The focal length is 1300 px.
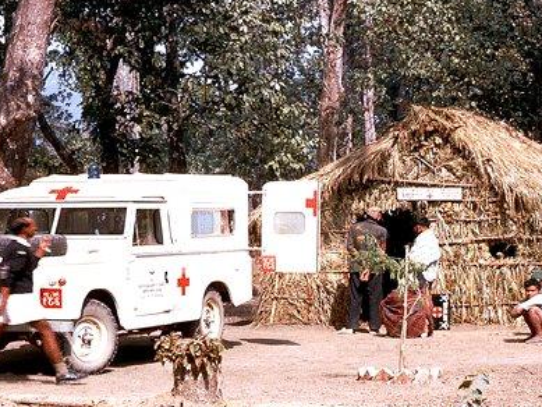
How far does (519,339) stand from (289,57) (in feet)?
31.5

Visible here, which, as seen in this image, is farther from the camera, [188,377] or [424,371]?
[424,371]

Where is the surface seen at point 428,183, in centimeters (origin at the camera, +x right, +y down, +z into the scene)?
(233, -30, 1910)

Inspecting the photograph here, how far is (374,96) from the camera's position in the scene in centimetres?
4100

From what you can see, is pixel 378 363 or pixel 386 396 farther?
pixel 378 363

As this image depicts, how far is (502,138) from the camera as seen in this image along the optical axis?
19494 mm

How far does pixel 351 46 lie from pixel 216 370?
3535 centimetres

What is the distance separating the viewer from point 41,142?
188 feet

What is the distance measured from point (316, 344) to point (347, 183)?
318 cm

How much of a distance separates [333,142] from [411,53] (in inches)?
118

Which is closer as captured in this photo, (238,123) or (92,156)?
(238,123)

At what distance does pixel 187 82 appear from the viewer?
24.1 meters

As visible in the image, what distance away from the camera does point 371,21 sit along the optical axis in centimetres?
3146

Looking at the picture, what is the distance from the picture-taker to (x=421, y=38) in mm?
30226

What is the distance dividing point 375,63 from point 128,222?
85.3ft

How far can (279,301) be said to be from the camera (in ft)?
63.9

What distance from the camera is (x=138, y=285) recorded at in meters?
13.7

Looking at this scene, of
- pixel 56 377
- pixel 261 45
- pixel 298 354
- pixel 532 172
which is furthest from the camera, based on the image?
pixel 261 45

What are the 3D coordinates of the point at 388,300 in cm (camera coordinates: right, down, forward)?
(164, 136, 1812)

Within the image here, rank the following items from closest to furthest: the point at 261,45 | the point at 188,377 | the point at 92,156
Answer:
1. the point at 188,377
2. the point at 261,45
3. the point at 92,156

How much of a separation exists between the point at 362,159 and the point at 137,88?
24.3 feet

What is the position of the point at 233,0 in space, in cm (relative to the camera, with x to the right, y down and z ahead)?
(-68, -370, 2387)

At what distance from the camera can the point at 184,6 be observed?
78.5 ft
